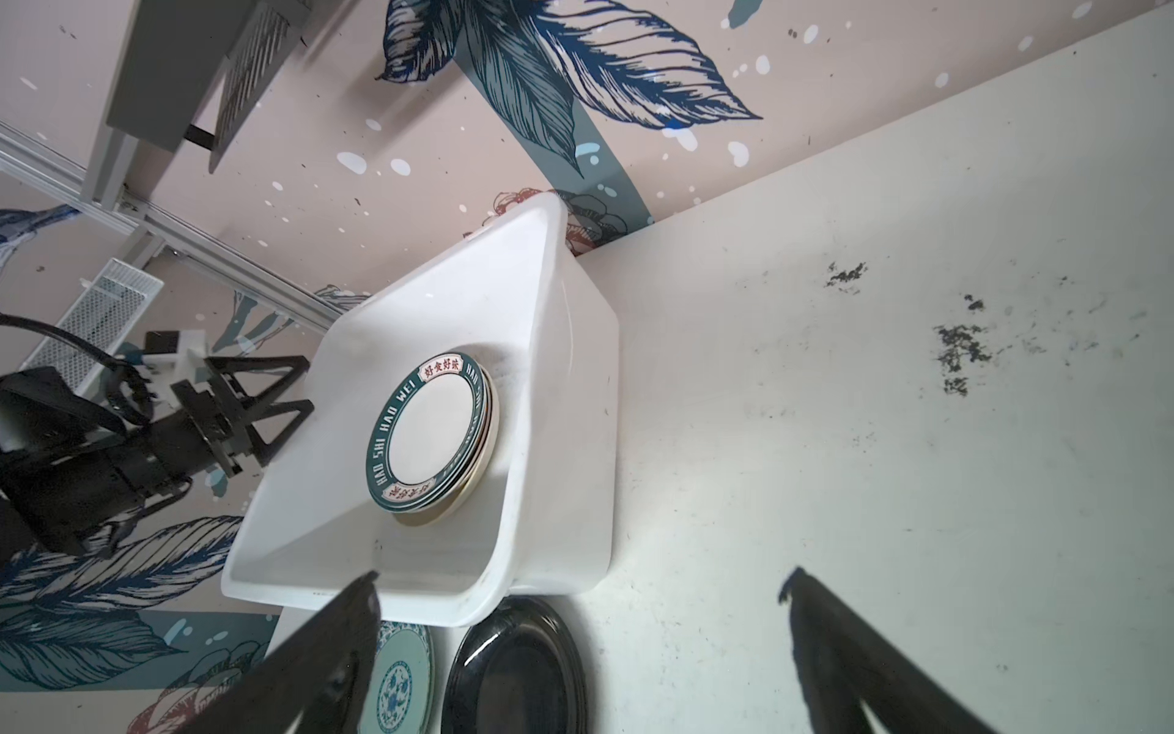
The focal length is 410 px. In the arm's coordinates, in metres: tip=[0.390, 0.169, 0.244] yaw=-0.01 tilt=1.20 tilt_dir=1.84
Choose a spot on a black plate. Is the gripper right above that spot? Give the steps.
Black plate: pixel (515, 689)
Spot straight below the gripper: (810, 651)
Gap right in the image ≈ -0.229 m
Gap up in the image ≈ -0.014 m
Image right, in the arm's axes = (cos(yaw), sin(yaw)) = (cos(-0.01), sin(-0.01)) = (1.000, -0.010)
Image up, in the arm's axes = (-sin(yaw), cos(yaw)) = (0.010, 1.000)
Move = gap right × image right + gap up × image up = -0.229 × (1.000, -0.010) + (-0.014) × (0.010, 1.000) = (-0.229, -0.012) m
Target = tip + move = (0.390, 0.169) + (-0.229, -0.012) = (0.161, 0.157) m
Length of the move = √((-0.229)² + (-0.012)²) = 0.229 m
Lined up (within 0.02 m)? 0.229 ≥ 0.02, so no
